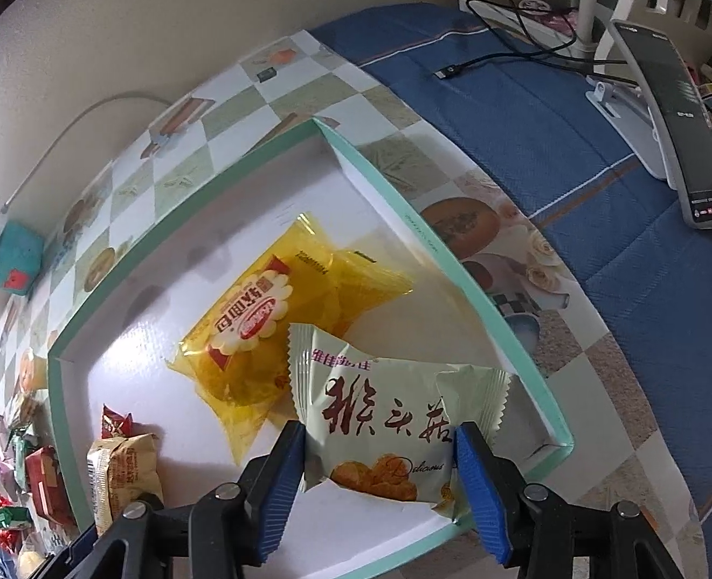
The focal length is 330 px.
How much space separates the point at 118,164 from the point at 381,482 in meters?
0.43

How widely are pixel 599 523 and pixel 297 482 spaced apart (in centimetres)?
9.1

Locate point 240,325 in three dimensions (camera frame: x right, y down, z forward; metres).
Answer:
(-0.047, 0.013, 0.127)

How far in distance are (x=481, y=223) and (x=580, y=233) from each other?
0.06 metres

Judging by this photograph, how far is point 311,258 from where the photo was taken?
0.455ft

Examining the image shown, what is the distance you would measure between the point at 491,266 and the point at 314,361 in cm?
10.2

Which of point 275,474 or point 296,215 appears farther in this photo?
point 296,215

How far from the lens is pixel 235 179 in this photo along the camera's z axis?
0.20 m

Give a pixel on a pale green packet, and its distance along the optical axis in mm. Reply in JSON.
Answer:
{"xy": [381, 419], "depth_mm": 104}

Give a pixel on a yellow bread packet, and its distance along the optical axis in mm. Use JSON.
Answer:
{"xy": [262, 327], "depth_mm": 124}

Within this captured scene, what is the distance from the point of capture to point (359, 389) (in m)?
0.11

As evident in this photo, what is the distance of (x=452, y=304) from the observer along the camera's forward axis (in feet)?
0.50

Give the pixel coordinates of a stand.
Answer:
[642,133]

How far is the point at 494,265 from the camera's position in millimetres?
159

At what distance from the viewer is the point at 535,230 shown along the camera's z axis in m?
0.16

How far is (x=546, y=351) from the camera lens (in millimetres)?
136

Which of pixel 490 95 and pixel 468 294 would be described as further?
pixel 490 95

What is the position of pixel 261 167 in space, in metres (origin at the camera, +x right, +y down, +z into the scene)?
(-0.062, -0.081, 0.201)

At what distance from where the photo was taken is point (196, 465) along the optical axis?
5.91 inches
